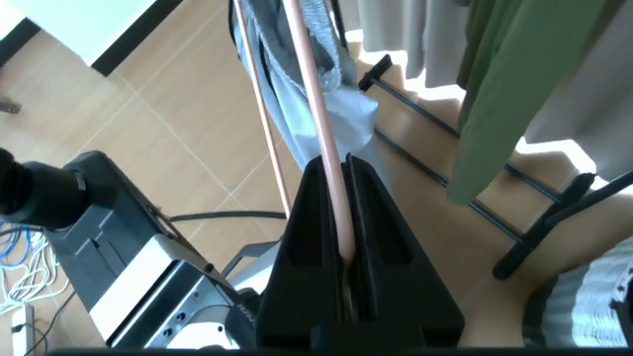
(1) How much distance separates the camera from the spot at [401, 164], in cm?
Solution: 107.8 centimeters
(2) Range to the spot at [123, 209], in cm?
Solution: 45.1 centimeters
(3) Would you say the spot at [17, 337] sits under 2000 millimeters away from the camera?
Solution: yes
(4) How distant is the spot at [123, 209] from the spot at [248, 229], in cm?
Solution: 74.0 centimeters
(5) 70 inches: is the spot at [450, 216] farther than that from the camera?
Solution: no
